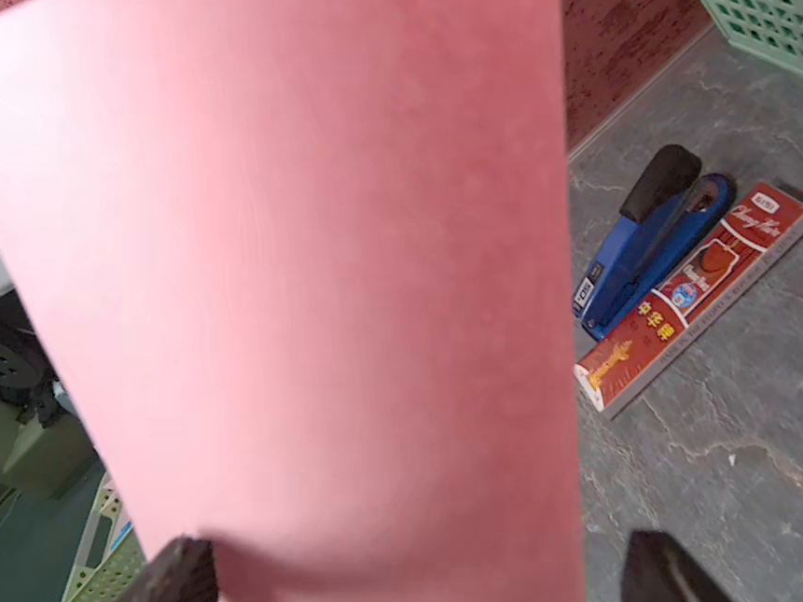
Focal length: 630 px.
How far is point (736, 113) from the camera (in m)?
0.536
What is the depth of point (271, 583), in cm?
8.7
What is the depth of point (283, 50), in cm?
6.3
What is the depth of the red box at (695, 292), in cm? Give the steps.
True span ~ 19.4 cm
Opposite edges: (589, 399), (791, 197)
Span in the image = sqrt((791 - 589)**2 + (399 - 197)**2) = 286 px
Distance = focal length * true span / span in the image = 630 * 19.4 / 286 = 42.7 cm
